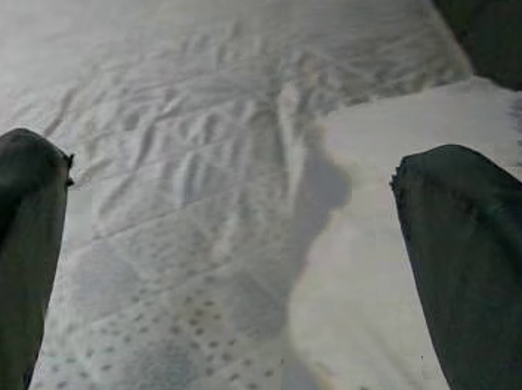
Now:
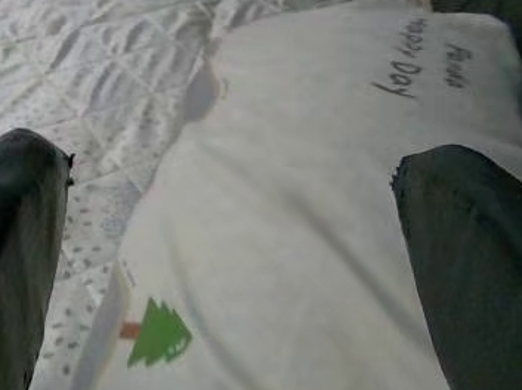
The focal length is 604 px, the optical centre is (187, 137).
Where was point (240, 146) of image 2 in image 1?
hidden
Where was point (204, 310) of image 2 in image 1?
out of view
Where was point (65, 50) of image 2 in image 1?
[147, 145]
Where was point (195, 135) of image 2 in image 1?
[351, 220]
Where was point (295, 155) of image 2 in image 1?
hidden
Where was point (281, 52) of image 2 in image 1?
[403, 137]
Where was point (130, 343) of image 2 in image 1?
out of view
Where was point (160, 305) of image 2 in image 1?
out of view
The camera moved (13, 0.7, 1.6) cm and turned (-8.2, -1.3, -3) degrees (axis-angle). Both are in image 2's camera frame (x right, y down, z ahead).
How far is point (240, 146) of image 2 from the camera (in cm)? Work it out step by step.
Same point in image 1: hidden, so can't triangulate
Estimated depth ≈ 42.7 cm
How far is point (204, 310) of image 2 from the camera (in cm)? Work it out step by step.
Same point in image 1: out of view, so can't triangulate
Estimated depth ≈ 33.4 cm
